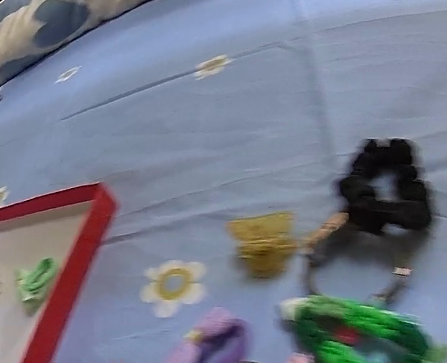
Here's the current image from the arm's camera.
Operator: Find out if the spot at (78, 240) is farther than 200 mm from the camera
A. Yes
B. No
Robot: A
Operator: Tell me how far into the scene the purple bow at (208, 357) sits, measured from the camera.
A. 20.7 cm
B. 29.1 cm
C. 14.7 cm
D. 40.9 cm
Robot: A
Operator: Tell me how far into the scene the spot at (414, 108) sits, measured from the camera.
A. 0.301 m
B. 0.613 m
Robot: A
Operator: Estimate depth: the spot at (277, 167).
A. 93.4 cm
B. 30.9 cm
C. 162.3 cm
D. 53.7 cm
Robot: B
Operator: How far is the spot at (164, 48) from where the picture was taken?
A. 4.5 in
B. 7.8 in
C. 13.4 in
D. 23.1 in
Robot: D
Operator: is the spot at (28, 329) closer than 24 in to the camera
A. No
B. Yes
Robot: B
